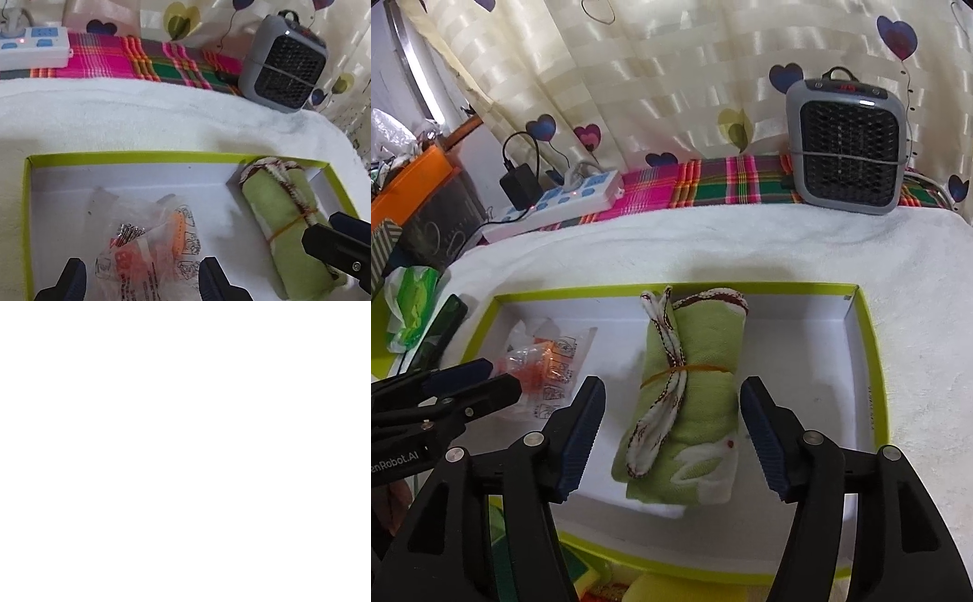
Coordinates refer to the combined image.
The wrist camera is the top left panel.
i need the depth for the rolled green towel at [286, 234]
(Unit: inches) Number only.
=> 6.7
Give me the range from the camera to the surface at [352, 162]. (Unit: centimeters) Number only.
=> 38.5
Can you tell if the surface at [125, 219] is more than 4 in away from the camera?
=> yes
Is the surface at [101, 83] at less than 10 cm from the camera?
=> no
